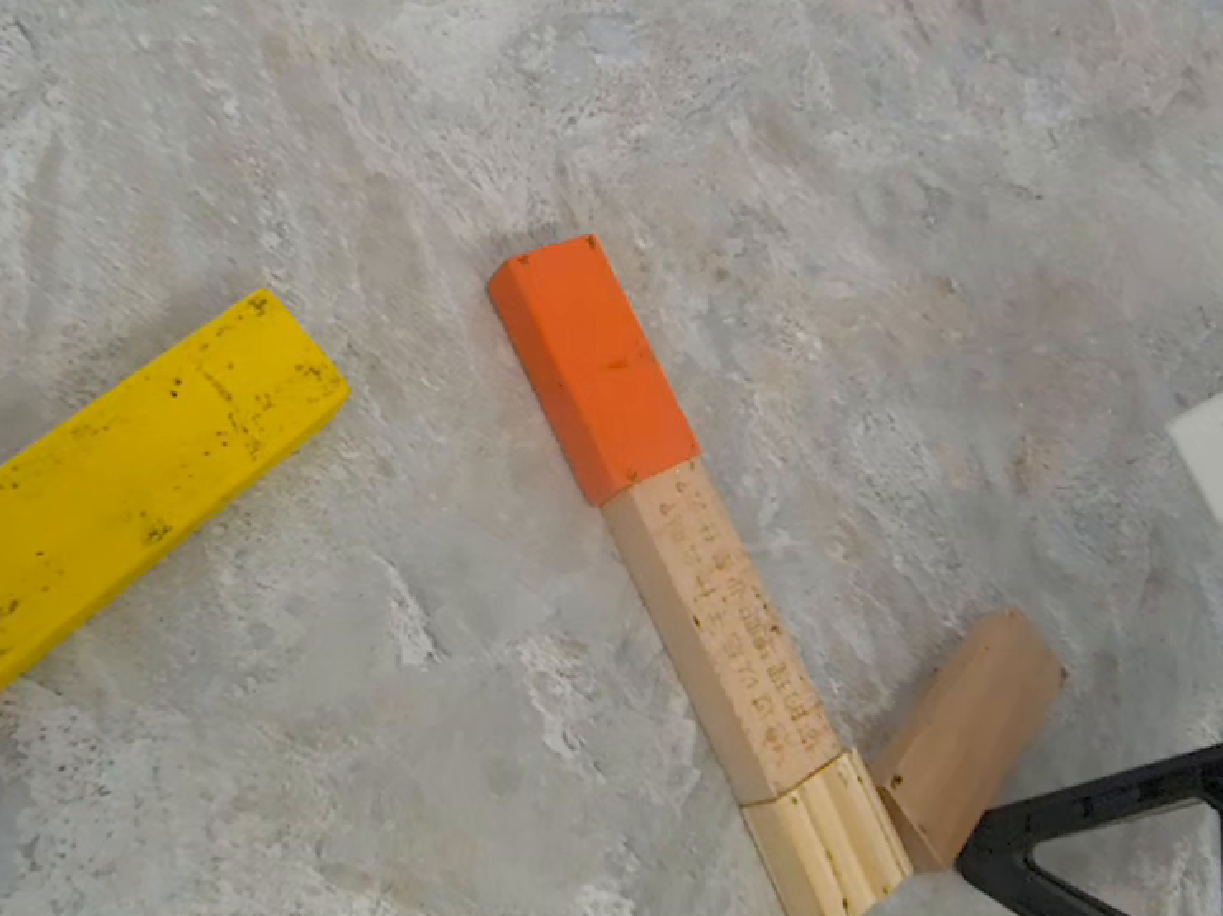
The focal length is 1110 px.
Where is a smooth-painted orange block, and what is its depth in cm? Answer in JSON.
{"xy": [560, 301], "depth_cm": 27.4}
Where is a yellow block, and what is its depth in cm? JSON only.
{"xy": [42, 540], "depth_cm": 20.2}
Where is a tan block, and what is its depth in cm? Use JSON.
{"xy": [944, 768], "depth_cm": 27.9}
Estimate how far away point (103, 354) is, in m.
0.23
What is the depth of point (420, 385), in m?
0.27
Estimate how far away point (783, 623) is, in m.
0.29
